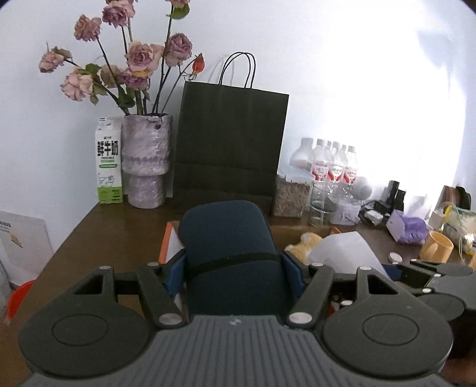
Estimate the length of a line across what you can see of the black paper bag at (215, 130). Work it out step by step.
True size ≈ 24.9 cm
Edge pixels: (178, 126), (282, 139)
Size in the image = √((282 − 178)² + (139 − 126)²) = 105 px
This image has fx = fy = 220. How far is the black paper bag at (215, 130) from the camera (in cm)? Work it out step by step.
Depth = focal length × true size / size in the image = 220 × 24.9 / 105 = 52.2 cm
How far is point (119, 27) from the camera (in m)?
0.438
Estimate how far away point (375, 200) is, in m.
0.746
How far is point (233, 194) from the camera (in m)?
0.567
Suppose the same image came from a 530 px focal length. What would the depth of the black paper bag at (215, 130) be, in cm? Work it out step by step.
Depth = focal length × true size / size in the image = 530 × 24.9 / 105 = 125.7 cm
